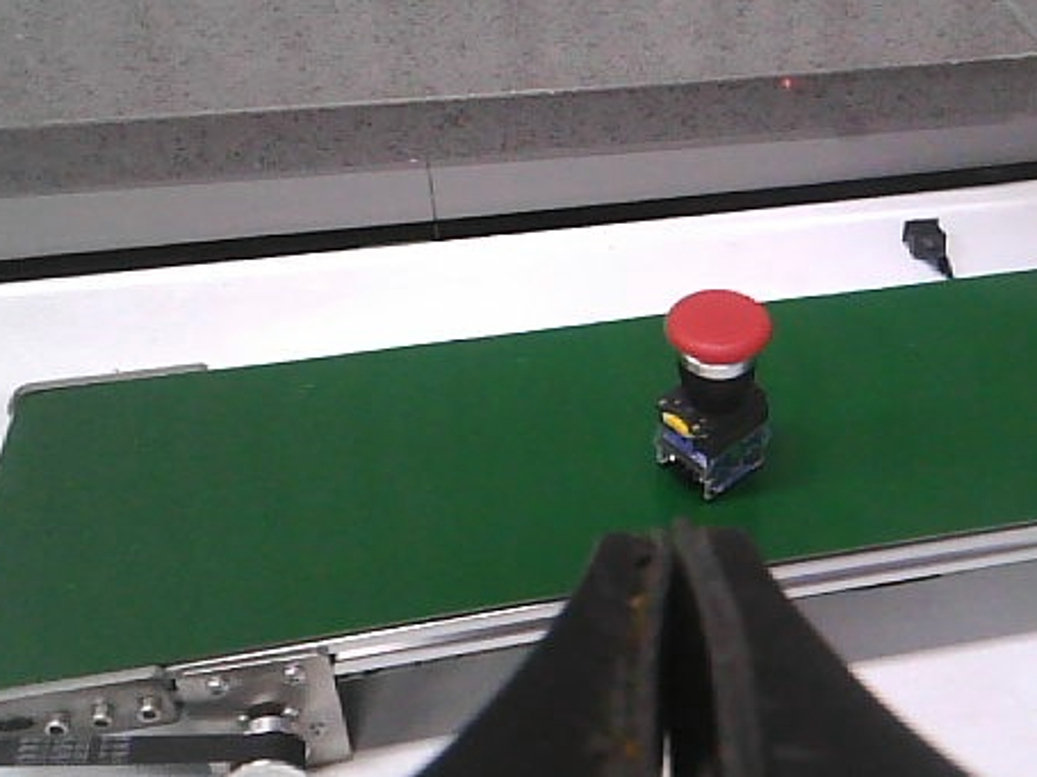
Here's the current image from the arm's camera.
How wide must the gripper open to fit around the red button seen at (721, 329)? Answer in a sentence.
Edge to edge, the red button seen at (721, 329) spans 1.4 in.

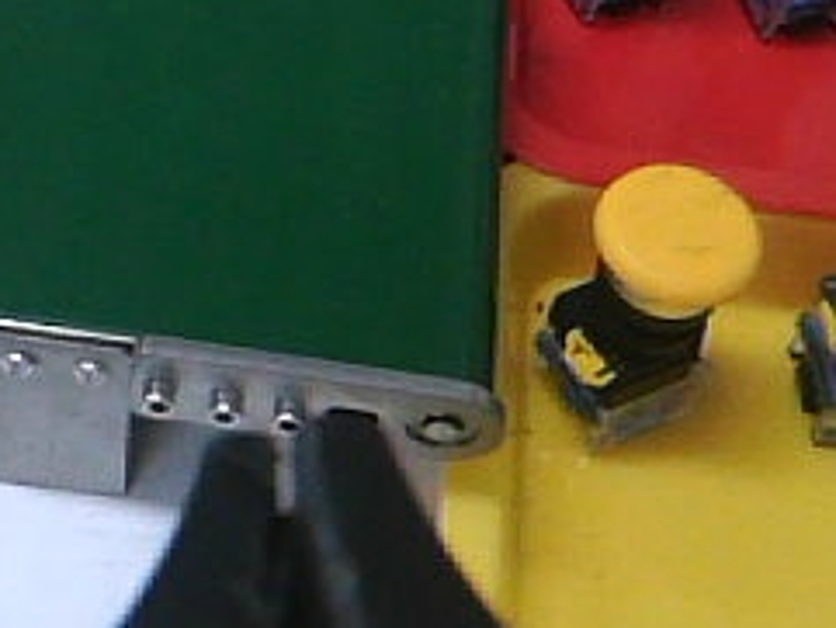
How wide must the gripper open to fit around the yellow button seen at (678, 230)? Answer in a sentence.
Edge to edge, the yellow button seen at (678, 230) spans 1.4 in.

